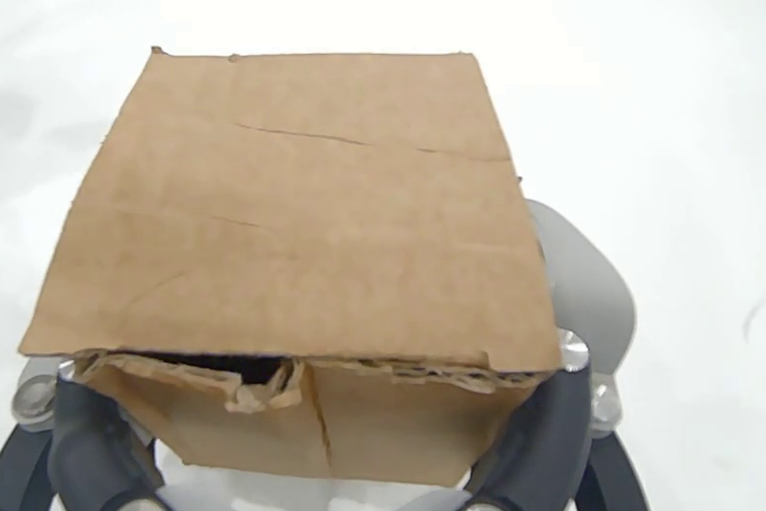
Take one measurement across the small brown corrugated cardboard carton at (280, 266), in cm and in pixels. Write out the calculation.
True span ≈ 8.2 cm
Edges: (50, 264), (543, 270)
Span in the image = √((543 − 50)² + (270 − 264)²) = 493 px
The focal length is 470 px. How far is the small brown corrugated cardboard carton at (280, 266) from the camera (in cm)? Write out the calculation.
Depth = focal length × true span ÷ span in the image = 470 × 8.2 ÷ 493 = 7.8 cm
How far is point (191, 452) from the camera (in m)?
0.100
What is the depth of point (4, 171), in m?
0.235
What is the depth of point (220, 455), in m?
0.100
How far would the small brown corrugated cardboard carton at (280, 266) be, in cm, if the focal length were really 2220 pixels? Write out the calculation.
Depth = focal length × true span ÷ span in the image = 2220 × 8.2 ÷ 493 = 36.9 cm
